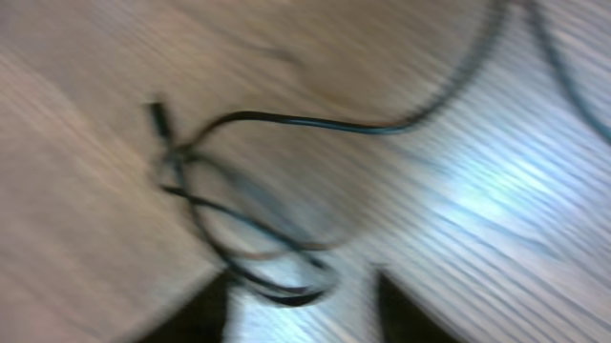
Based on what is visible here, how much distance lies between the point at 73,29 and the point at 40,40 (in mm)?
33

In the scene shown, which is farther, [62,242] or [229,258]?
[62,242]

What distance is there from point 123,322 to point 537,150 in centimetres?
32.6

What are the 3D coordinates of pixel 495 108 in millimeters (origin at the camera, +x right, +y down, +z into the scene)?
(102, -35, 165)

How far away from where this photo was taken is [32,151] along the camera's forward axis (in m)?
0.254

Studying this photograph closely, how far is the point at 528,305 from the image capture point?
177 millimetres

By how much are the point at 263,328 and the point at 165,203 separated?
0.116 meters

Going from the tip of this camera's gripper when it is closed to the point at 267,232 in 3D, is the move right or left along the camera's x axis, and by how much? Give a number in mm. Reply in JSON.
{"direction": "left", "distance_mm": 26}

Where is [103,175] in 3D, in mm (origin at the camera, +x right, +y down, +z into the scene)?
(-158, 3, 240)

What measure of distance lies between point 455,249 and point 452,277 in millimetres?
18

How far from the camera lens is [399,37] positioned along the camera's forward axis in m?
0.172

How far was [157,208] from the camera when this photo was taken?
232 mm

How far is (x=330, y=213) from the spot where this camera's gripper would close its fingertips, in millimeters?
105

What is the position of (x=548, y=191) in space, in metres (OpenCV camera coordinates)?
(0.130, 0.011, 0.165)

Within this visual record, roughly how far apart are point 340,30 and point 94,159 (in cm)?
20.7

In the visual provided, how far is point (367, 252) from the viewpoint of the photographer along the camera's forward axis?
0.196 m

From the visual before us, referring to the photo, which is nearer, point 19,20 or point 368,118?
point 368,118

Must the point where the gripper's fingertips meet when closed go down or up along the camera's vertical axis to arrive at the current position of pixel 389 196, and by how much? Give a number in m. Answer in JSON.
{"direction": "up", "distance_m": 0.019}

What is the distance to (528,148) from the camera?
0.164 meters

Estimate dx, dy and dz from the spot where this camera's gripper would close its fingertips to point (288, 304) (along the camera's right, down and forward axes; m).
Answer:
(-0.012, 0.059, 0.121)

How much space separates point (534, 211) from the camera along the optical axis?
0.553ft

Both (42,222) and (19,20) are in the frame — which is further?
(42,222)

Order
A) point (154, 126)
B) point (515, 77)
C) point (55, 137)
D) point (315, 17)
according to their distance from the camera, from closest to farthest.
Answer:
point (515, 77), point (315, 17), point (154, 126), point (55, 137)

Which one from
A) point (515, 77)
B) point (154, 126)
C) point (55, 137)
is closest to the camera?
point (515, 77)

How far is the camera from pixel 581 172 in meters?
0.160

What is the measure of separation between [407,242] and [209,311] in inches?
5.55

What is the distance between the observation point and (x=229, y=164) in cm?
21.0
